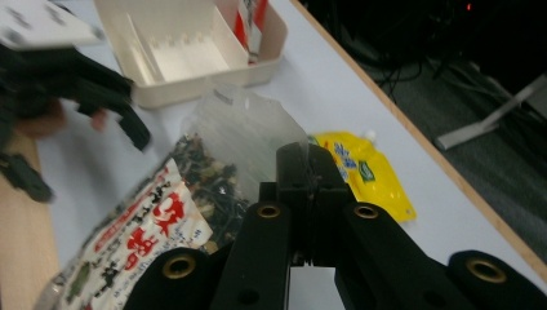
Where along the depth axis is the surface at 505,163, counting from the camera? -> Around 147.1 centimetres.
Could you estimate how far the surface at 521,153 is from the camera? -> Around 154.8 centimetres.
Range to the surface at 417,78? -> Around 170.6 centimetres.
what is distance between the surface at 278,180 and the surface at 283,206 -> Around 1.2 centimetres.
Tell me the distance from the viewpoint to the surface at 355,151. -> Around 40.0 centimetres.
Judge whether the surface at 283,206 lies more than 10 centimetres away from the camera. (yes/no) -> No.
